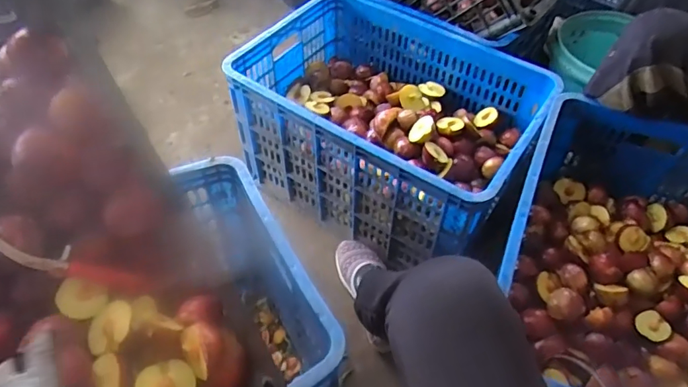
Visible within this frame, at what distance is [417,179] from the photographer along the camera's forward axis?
77.1 cm

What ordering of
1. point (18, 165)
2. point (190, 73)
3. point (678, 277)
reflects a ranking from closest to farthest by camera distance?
point (18, 165), point (678, 277), point (190, 73)

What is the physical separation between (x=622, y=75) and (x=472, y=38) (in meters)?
0.302

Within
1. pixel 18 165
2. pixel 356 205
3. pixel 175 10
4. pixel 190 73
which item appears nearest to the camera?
pixel 18 165

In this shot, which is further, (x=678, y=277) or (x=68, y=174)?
(x=678, y=277)

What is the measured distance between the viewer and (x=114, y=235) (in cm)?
54.9

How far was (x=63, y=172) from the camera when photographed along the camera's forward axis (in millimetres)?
533

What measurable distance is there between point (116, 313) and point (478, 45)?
2.557 feet

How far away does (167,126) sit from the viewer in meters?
1.239

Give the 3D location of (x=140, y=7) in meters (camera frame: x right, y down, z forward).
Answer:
(-0.660, -0.605, 1.614)

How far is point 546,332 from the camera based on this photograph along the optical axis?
76.4cm

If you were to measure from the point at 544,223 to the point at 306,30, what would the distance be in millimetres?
650

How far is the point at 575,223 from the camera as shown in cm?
85.4

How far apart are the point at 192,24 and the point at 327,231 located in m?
0.919

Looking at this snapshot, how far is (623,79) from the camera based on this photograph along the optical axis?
774mm

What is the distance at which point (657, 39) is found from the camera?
0.713m

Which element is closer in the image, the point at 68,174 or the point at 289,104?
the point at 68,174

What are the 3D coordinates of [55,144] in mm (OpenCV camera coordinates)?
(-294, -51, 518)

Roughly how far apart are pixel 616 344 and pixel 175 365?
627mm

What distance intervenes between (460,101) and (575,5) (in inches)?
27.08

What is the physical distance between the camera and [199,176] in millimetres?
753

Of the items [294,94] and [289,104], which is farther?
[294,94]

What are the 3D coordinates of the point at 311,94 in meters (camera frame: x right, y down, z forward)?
(-0.070, -0.213, 1.058)
